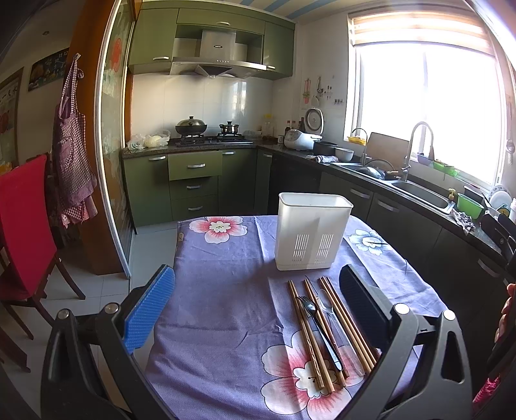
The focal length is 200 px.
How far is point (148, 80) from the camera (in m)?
1.56
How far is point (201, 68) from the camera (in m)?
1.54
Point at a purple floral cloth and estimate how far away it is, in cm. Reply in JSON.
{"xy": [219, 290], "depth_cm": 35.4}
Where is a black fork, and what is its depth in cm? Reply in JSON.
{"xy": [317, 326], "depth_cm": 27.7}
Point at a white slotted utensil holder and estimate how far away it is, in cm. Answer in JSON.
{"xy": [311, 230], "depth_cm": 37.1}
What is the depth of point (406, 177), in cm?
101.5
